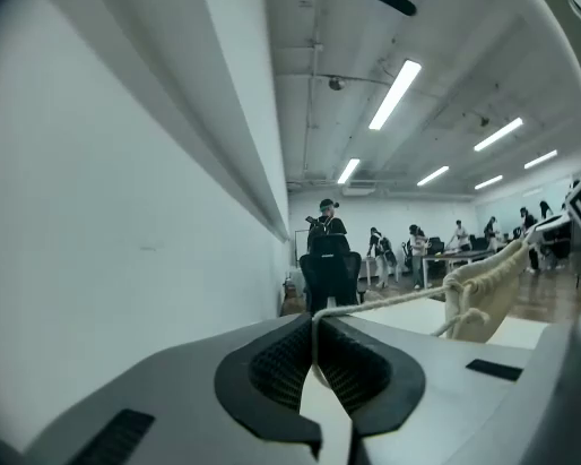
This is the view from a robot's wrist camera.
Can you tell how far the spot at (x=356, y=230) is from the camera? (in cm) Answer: 522.3 centimeters
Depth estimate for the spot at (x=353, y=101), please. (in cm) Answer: 222.6 centimeters
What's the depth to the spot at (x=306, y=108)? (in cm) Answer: 232.0 centimeters
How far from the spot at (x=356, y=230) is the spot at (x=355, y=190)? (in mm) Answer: 1272 millimeters
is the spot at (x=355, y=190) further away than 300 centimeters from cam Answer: yes
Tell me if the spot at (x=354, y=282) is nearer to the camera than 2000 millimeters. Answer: yes
